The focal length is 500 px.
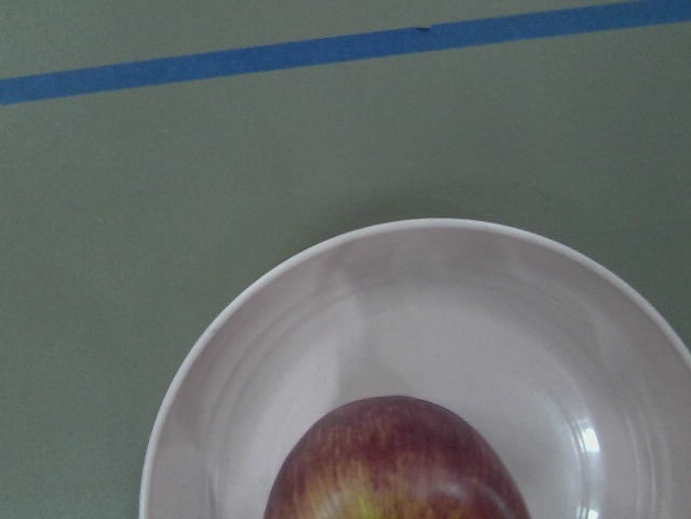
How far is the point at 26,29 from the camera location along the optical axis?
0.197 m

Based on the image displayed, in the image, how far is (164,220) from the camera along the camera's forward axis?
19.7 cm

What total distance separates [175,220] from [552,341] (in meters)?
0.151

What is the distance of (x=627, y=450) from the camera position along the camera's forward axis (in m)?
0.182

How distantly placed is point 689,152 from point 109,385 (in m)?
0.243

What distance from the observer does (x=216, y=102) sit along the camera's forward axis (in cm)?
19.6

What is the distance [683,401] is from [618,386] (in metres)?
0.020

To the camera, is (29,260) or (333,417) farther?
(29,260)

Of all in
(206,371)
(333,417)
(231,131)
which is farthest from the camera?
(231,131)

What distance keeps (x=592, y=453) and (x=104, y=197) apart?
8.29 inches

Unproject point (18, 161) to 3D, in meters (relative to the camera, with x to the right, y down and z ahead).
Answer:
(-0.129, -0.040, 0.198)

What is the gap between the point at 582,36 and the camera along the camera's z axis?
19.3 centimetres

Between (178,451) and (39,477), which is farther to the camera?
(39,477)

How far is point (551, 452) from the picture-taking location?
0.615ft

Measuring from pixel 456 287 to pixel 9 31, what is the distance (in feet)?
0.661

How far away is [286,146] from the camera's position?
19.6cm

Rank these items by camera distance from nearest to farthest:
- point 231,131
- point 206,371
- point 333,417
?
point 333,417
point 206,371
point 231,131

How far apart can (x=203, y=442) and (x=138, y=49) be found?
0.153 metres

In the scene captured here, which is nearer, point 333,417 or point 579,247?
point 333,417

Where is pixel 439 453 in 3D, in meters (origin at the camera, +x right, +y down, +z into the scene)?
(0.024, 0.050, 0.130)

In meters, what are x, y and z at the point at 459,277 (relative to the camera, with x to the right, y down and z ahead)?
(0.041, 0.006, 0.182)

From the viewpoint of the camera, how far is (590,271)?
0.171 metres

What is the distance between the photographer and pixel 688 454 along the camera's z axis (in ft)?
0.565
